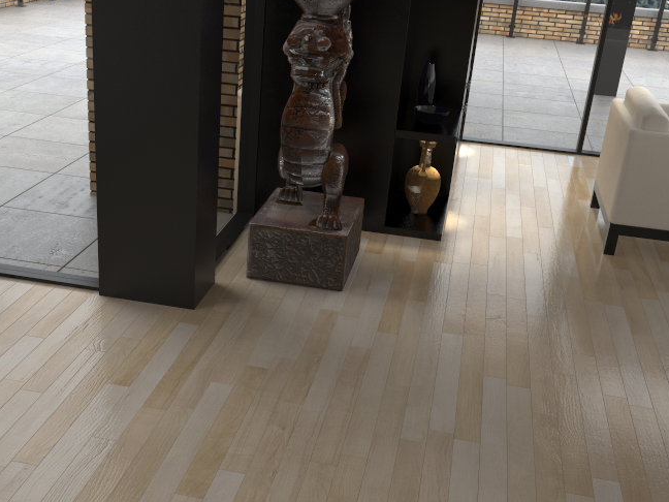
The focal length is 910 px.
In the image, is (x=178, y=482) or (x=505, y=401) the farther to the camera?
(x=505, y=401)

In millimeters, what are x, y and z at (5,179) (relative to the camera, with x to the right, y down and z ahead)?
(-1602, -350, 4395)

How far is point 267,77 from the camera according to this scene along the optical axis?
5.39 m

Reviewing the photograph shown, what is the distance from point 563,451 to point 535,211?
3021 millimetres

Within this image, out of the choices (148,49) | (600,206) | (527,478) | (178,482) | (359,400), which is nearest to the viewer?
(178,482)

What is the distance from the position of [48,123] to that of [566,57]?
4754 millimetres

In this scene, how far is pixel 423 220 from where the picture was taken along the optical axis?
576 centimetres

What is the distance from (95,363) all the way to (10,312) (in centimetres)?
65

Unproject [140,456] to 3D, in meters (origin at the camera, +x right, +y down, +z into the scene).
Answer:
(-0.69, 0.73, 3.18)

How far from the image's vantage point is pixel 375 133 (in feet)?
17.7

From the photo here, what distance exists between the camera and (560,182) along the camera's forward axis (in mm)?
6991

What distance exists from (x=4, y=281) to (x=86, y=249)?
0.45 metres

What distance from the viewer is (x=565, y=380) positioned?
4.01m

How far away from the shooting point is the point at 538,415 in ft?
12.2

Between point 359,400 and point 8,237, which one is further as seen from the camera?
point 8,237

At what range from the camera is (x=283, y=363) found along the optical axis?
393 cm

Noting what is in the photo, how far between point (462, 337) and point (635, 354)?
803 mm

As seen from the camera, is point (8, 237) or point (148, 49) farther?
point (8, 237)

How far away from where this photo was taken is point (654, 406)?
387 centimetres

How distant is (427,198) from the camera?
5790 millimetres

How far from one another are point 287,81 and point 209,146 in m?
1.27

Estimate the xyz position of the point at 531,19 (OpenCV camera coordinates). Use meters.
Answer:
(1.56, -1.84, 7.59)

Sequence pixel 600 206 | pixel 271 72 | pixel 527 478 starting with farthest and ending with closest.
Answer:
pixel 600 206
pixel 271 72
pixel 527 478
